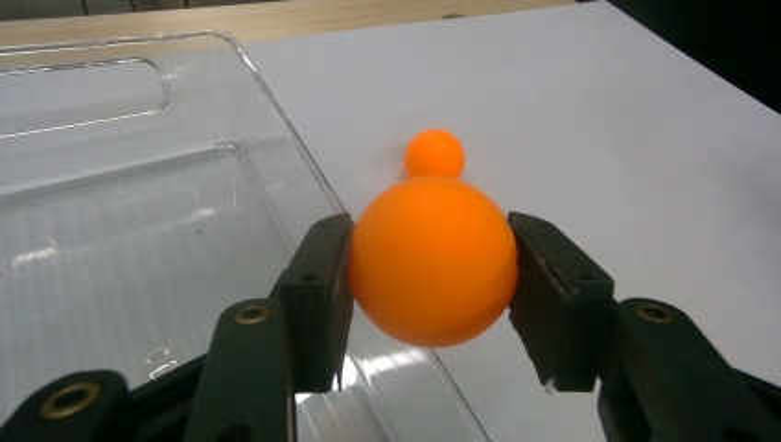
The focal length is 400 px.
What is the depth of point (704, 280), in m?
0.275
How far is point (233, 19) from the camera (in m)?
0.382
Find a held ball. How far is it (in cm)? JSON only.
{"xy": [433, 264], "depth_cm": 7.2}
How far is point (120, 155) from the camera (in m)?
0.235
